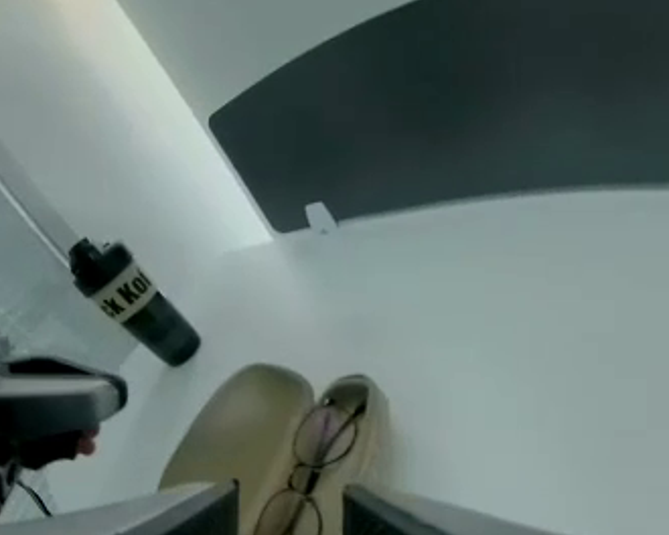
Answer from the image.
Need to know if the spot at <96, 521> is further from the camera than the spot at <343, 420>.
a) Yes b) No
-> b
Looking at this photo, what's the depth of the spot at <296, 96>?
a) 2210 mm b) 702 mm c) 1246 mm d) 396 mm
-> d
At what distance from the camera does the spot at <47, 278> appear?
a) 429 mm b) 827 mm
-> a
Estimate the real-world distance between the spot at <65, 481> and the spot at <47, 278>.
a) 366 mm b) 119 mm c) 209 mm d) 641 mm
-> a
